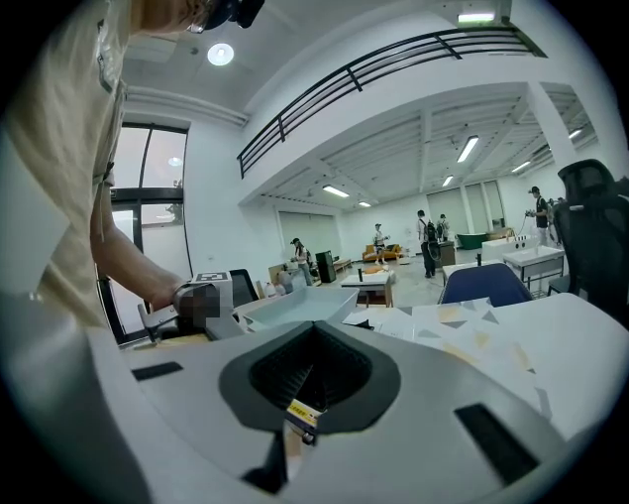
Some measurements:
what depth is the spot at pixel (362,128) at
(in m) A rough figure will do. 1.50 m
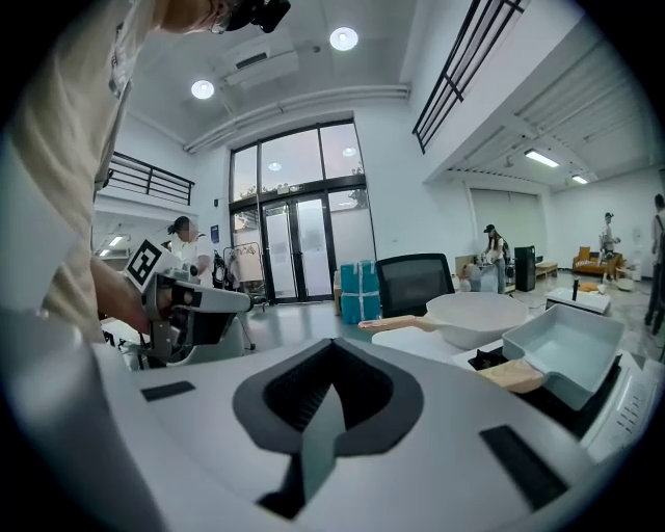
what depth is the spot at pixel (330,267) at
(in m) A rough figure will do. 3.40 m
